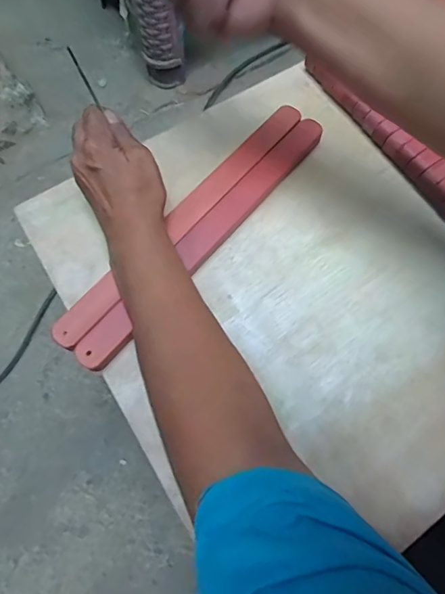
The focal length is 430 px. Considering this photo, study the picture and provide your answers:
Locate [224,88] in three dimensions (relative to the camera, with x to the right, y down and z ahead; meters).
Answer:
(0.004, -0.420, 0.828)

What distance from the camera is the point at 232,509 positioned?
0.686 feet

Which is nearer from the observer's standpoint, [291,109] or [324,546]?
[324,546]

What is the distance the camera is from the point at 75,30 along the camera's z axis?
91.5 centimetres

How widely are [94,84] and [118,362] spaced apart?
0.73m

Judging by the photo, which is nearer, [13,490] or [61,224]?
[61,224]

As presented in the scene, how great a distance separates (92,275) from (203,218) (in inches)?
4.31

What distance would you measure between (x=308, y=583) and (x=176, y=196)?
32.5cm

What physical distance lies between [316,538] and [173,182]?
0.32 meters

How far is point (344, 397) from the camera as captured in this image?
34.7 centimetres

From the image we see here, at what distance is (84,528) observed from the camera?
0.62 m

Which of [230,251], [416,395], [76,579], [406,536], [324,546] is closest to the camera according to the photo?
[324,546]

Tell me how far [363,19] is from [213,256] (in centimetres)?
21.4

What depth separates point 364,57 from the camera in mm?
250

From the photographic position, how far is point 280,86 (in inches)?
16.83

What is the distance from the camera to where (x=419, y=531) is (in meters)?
0.31

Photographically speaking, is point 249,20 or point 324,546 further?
point 249,20

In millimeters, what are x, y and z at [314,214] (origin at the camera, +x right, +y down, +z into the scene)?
(86, -78, 392)

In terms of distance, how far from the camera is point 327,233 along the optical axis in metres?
0.39

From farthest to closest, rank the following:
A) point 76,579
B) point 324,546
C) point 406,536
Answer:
point 76,579 → point 406,536 → point 324,546

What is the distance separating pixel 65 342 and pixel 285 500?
217mm

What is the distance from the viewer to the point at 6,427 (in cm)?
65.8

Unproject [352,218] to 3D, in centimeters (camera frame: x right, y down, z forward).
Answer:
(11.9, -7.4, 38.7)
